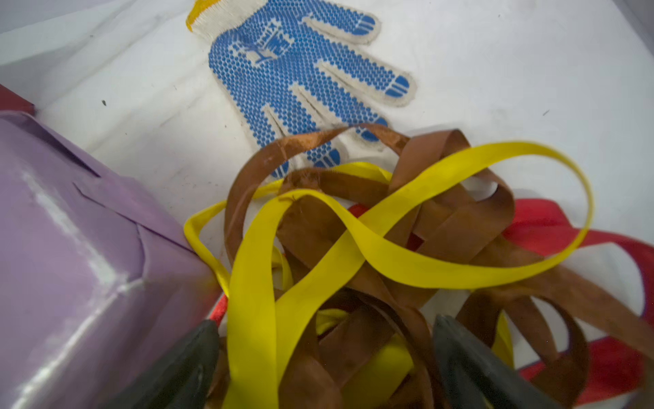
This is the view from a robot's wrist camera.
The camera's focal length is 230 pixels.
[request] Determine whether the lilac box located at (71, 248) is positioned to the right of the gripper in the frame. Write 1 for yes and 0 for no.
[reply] 0
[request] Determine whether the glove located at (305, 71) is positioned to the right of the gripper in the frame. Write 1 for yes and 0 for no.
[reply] 0
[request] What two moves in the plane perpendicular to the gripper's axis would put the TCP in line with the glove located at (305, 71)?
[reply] left by 0.017m, up by 0.091m
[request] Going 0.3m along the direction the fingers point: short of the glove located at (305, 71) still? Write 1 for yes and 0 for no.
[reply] 0
